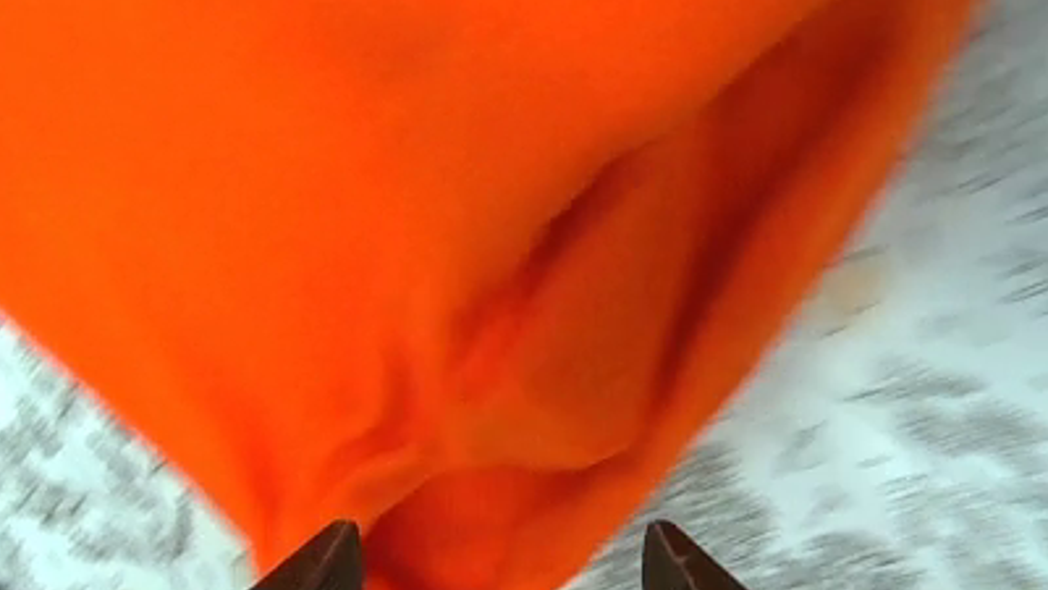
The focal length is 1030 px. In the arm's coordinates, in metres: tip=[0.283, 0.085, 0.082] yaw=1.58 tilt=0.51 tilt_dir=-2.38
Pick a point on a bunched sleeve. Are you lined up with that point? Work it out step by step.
Bunched sleeve: pixel (509, 216)
Spot straight below the gripper: (592, 402)
Gap right in the picture ≈ -0.014 m
Gap up in the picture ≈ 0.034 m
Picture right, in the arm's axes = (cos(yaw), sin(yaw)) = (cos(1.58), sin(1.58)) = (-0.009, 1.000)
Picture up, in the arm's axes = (-sin(yaw), cos(yaw)) = (-1.000, -0.009)
Move = gap right × picture right + gap up × picture up = -0.014 × (-0.009, 1.000) + 0.034 × (-1.000, -0.009) = (-0.034, -0.014) m
Target = tip + move = (0.283, 0.085) + (-0.034, -0.014) = (0.249, 0.071) m
Distance to move = √((-0.034)² + (-0.014)²) = 0.037 m
Lined up (within 0.02 m)? 0.037 ≥ 0.02, so no
